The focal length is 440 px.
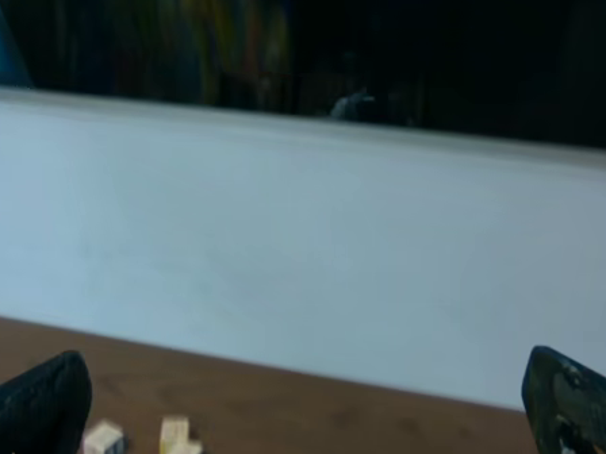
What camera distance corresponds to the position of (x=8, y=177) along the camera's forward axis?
26.20 inches

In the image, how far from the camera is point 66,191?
65.5 centimetres

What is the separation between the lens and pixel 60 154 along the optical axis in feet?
2.103

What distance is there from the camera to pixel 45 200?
0.665 metres

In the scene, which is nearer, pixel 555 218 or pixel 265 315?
pixel 555 218

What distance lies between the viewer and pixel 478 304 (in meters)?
0.604

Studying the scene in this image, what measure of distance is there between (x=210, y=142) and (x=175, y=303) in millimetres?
255

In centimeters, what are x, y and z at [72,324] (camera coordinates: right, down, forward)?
(-38.3, 16.3, 72.0)

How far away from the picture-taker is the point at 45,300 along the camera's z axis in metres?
0.715

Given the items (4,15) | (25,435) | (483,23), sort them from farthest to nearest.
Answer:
(4,15), (483,23), (25,435)

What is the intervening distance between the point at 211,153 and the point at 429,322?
386 mm

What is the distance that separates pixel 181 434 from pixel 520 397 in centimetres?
47.4

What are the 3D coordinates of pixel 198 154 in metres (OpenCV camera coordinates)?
(-0.146, -0.101, 0.608)

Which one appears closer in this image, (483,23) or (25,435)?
(25,435)

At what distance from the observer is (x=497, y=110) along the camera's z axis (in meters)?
0.571

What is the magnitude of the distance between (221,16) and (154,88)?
0.137 metres

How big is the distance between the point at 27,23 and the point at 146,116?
9.10 inches

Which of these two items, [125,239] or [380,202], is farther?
[125,239]

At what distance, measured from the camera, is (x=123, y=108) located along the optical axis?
2.003ft

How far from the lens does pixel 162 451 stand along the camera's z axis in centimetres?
47.7

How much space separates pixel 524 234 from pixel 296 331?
34.1 centimetres

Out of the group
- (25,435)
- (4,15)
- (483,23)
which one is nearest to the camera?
(25,435)

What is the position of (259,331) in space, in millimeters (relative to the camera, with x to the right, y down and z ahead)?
(-67, 159, 665)
